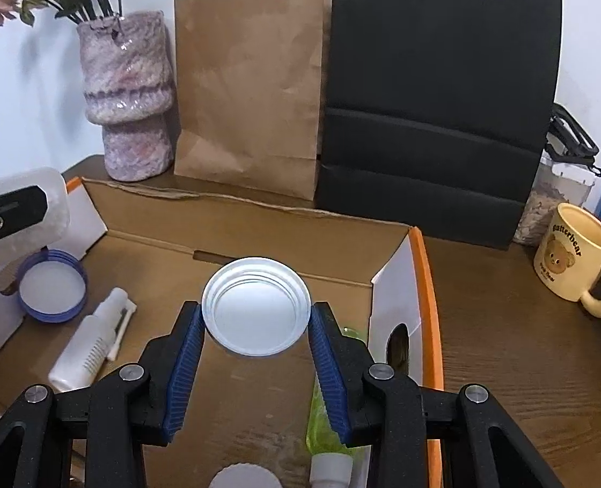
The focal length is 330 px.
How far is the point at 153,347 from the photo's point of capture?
83mm

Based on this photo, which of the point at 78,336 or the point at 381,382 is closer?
the point at 381,382

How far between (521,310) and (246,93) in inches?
15.39

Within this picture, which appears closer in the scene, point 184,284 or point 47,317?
point 47,317

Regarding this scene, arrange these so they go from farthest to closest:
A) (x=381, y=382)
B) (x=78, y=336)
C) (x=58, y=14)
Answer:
(x=58, y=14), (x=78, y=336), (x=381, y=382)

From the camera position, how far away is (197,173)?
16.94 inches

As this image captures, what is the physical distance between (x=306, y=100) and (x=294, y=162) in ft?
0.253

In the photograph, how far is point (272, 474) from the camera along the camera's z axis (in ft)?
0.474

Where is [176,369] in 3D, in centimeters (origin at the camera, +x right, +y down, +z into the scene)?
(-3.1, 3.3, 7.5)

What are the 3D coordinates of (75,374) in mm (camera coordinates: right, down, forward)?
(-140, 87, 163)

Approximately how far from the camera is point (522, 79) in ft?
0.813

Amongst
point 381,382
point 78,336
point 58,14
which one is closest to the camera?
point 381,382

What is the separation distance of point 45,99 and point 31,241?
1.984 ft

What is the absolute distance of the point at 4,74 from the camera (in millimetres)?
445

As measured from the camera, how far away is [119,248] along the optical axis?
0.987 feet

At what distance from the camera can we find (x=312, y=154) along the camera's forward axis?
1.259 ft

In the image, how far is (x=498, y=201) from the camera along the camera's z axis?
1.070ft

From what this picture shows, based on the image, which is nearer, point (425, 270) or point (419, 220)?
point (425, 270)

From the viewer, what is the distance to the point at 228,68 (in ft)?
1.153

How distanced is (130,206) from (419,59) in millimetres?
319

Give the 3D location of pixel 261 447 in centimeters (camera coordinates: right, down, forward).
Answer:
(-1.9, 12.3, 17.1)

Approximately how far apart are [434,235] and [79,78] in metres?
0.630

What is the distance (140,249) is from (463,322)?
1.032 feet
